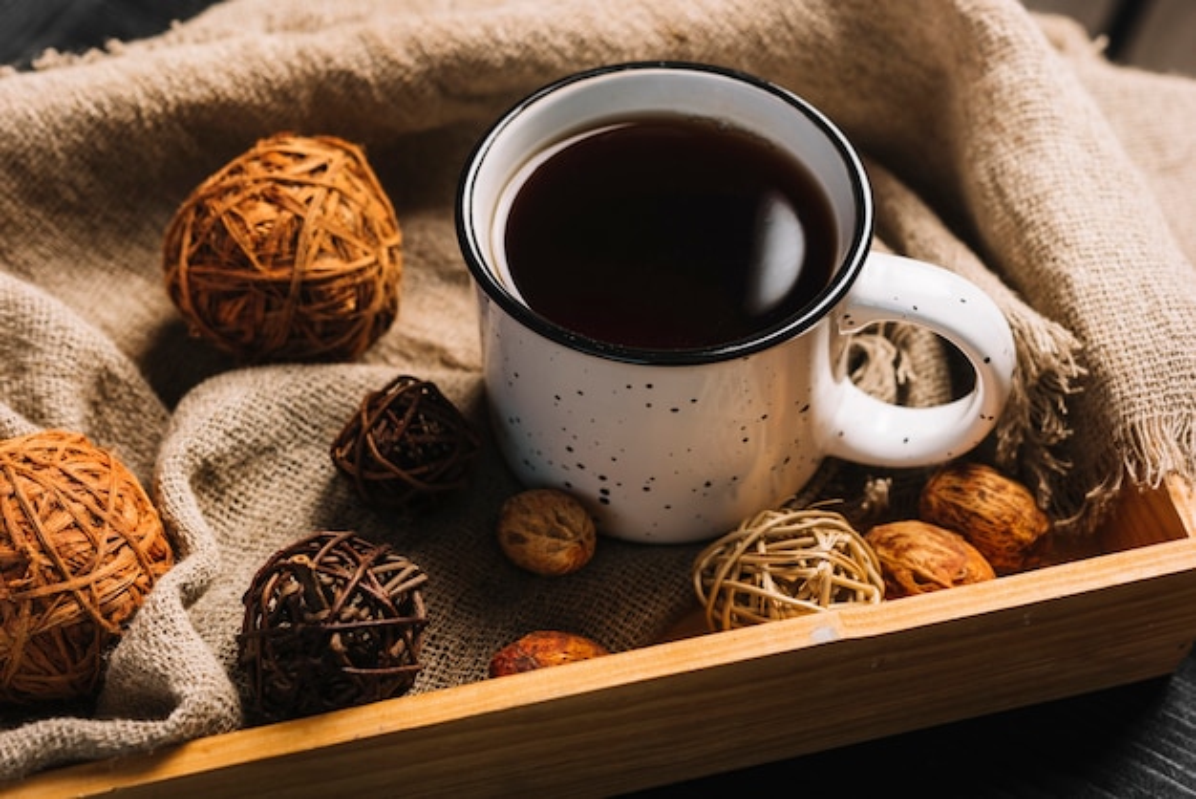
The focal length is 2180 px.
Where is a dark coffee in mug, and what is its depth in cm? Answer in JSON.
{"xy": [669, 236], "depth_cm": 47.7}
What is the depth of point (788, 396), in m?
0.46
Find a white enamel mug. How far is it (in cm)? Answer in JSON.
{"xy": [721, 392], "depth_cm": 44.7}
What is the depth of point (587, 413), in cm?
45.8
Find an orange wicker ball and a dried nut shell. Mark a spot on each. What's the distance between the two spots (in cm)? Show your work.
Orange wicker ball: pixel (287, 253), depth ~ 48.7 cm
Dried nut shell: pixel (925, 559), depth ~ 47.3 cm
Gap in the image plane ~ 15.5 cm
Depth gap = 48.7 - 47.3 = 1.4 cm
Total distance = sqrt(gap in the image plane**2 + depth gap**2) = sqrt(15.5**2 + 1.4**2) = 15.6 cm
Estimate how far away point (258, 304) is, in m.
0.49
